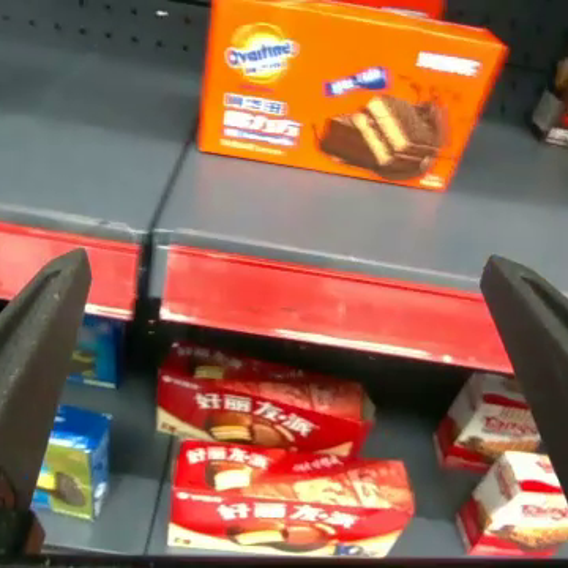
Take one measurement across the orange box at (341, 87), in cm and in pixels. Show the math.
Physical size ≈ 18.0 cm
Endpoints: (206, 65), (480, 111)
Size in the image = √((480 − 206)² + (111 − 65)²) = 278 px
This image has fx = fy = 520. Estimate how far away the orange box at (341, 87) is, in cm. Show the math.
Depth = focal length × physical size ÷ size in the image = 520 × 18.0 ÷ 278 = 33.7 cm
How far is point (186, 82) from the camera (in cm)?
47.8
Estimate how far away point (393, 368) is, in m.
0.77
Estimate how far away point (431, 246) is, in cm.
31.3
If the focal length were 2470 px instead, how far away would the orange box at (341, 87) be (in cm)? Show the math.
Depth = focal length × physical size ÷ size in the image = 2470 × 18.0 ÷ 278 = 159.9 cm
